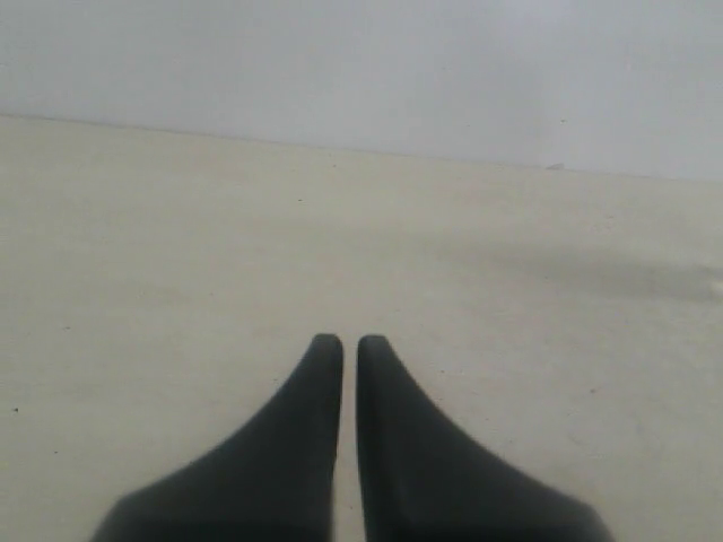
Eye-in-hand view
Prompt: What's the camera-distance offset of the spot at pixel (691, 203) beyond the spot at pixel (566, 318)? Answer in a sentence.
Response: From the camera, the spot at pixel (691, 203) is more distant than the spot at pixel (566, 318) by 23.3cm.

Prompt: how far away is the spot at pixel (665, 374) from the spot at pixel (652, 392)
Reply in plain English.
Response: Straight-line distance, the spot at pixel (652, 392) to the spot at pixel (665, 374): 2.8cm.

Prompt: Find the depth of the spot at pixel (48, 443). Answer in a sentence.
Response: The estimated depth of the spot at pixel (48, 443) from the camera is 30.6cm.

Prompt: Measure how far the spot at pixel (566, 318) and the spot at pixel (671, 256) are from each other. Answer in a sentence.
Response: The spot at pixel (671, 256) lies at a distance from the spot at pixel (566, 318) of about 19.0cm.

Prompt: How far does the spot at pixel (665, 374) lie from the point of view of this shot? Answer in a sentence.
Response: Along the camera's viewing axis, the spot at pixel (665, 374) is 41.5cm out.

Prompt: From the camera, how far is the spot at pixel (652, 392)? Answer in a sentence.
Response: The spot at pixel (652, 392) sits 39.7cm from the camera.

